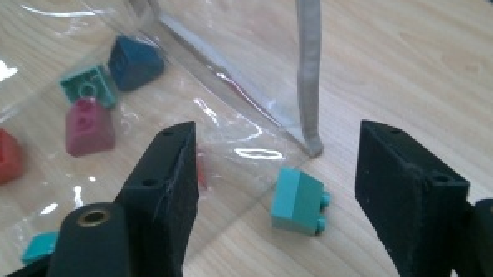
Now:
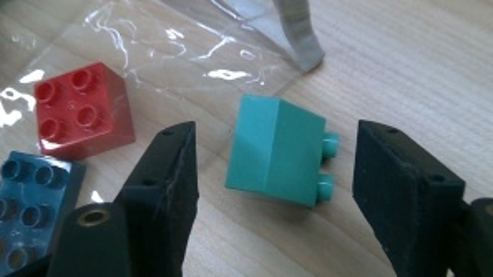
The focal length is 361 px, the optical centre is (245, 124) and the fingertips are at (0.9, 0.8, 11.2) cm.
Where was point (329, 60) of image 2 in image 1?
[326, 150]
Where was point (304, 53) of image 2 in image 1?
[312, 146]
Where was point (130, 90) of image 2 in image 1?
[203, 157]
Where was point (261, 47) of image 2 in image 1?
[287, 139]
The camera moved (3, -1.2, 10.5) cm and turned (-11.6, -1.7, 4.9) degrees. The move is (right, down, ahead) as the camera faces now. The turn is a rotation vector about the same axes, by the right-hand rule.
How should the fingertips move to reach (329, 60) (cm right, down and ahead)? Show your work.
Match in image 1: (326, 150)
Lens distortion: small
Without the rotation = (326, 150) rotated by (11.6, 1.7, -4.9) degrees = (337, 69)
Disparity in y = 69 - 60 = 9 px, too small to triangulate
Depth by eye ~ 15.2 cm
Right of the camera = (x - centre x) * depth / focal length = (329 - 245) * 15.2 / 361 = 3.5 cm
Down from the camera = (y - centre y) * depth / focal length = (60 - 124) * 15.2 / 361 = -2.7 cm
From the fingertips = (right, down, depth) - fingertips = (3.5, -2.7, 15.2) - (0.9, 0.8, 11.2) = (2.6, -3.5, 4.0) cm
If I closed now, would that point be between the fingertips? no
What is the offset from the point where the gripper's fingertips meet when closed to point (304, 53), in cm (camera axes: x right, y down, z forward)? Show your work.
Match in image 1: (312, 146)
Lens distortion: small
Without the rotation = (312, 146) rotated by (11.6, 1.7, -4.9) degrees = (322, 66)
Disparity in x = 322 - 304 = 18 px
Pixels from centre = 322 - 245 = 77 px
Depth = (focal length * move right - pixels from centre * move ahead) / disparity = (361 * 3 - 77 * 10.5) / 18 = (1083 - 808.5) / 18 = 274.5 / 18 = 15.2 cm
Right of the camera = (x - centre x) * depth / focal length = (304 - 245) * 15.2 / 361 = 2.5 cm
Down from the camera = (y - centre y) * depth / focal length = (53 - 124) * 15.2 / 361 = -3.0 cm
From the fingertips = (right, down, depth) - fingertips = (2.5, -3.0, 15.2) - (0.9, 0.8, 11.2) = (1.6, -3.8, 4.0) cm
If I closed now, would that point be between the fingertips? no
